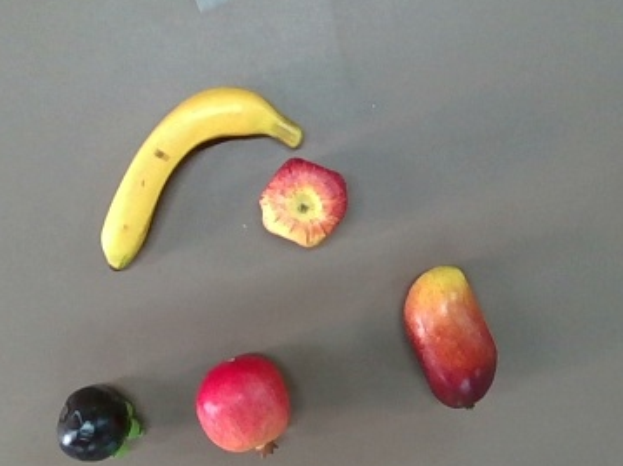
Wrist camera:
Prompt: Tell me the distance between the camera and the spot at pixel (479,339).
Response: 53.4 cm

Prompt: how far between the spot at pixel (576,68) and the spot at pixel (479,339)
Response: 23.2 cm

Prompt: Please report the distance between the lens and the spot at pixel (9,242).
Response: 56.5 cm

Prompt: How far away from the viewer does the spot at pixel (54,70) sit?
Response: 54.4 cm

Prompt: What is the distance between the camera and the spot at pixel (564,242)?
Response: 57.7 cm

Prompt: Tell me how far into the scene the spot at pixel (576,68) sits, measured from the camera.
Response: 55.3 cm

